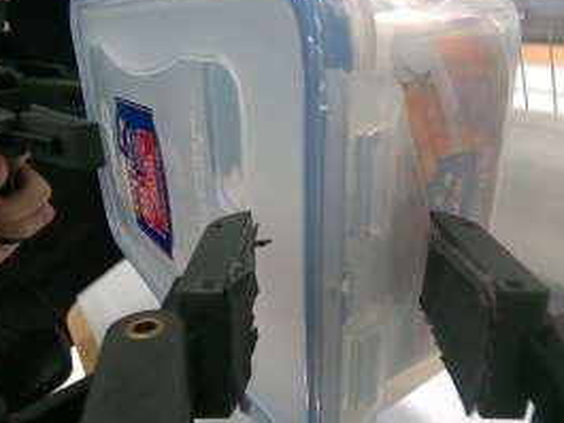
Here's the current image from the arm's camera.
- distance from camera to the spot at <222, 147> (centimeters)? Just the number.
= 13.4
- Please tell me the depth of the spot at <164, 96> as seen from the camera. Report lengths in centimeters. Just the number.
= 17.3
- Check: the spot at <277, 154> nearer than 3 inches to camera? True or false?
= False
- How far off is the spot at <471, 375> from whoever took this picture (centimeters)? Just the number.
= 7.6
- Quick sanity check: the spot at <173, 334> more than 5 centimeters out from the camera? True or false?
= True
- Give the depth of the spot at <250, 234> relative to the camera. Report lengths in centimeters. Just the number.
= 9.6
